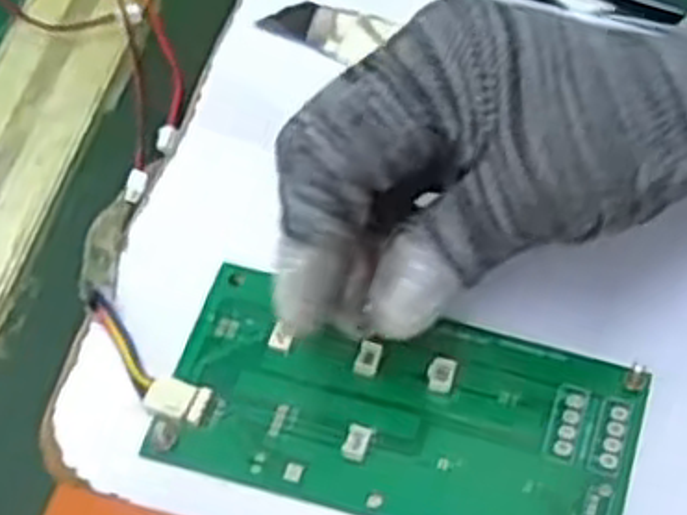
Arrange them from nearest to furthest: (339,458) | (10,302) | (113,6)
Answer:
1. (339,458)
2. (10,302)
3. (113,6)

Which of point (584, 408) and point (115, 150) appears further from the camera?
point (115, 150)

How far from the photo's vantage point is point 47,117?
1.361 feet

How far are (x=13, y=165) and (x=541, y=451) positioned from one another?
0.678 ft

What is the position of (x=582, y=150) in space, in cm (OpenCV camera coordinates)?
(5.9, -2.6, 27.7)

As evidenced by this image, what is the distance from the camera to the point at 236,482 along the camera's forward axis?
32.4 cm

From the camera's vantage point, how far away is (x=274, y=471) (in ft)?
1.061

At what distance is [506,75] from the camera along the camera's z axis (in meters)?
0.277

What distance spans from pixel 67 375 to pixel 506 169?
0.480 ft

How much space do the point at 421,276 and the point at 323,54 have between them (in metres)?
0.131

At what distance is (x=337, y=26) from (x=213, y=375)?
13.4 cm

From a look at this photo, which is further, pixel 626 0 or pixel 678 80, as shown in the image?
pixel 626 0

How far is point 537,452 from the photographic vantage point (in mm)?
319

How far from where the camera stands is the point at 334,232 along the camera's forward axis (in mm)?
284

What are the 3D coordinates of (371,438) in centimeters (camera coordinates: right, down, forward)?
(0.8, 5.1, 32.2)

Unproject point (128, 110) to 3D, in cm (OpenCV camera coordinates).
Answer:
(-7.3, -5.0, 41.0)

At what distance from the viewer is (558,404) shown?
0.326 meters

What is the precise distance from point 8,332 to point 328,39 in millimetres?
142

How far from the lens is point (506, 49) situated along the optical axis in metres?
0.276

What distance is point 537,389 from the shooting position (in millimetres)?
329

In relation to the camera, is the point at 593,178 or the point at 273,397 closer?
the point at 593,178

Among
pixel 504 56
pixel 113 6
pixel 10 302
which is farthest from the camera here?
pixel 113 6

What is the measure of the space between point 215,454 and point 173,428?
0.54 inches
